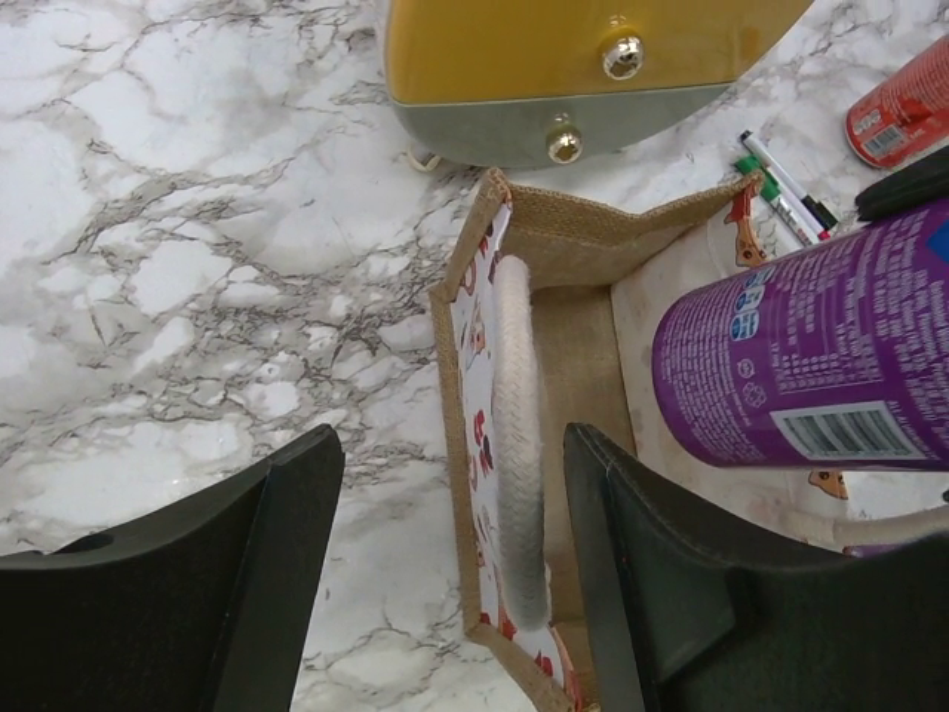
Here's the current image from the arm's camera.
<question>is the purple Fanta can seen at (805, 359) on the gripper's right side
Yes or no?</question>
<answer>yes</answer>
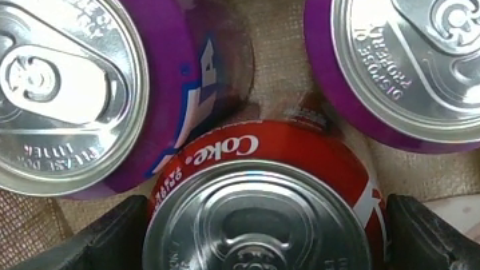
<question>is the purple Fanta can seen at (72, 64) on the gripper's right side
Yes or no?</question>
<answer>no</answer>
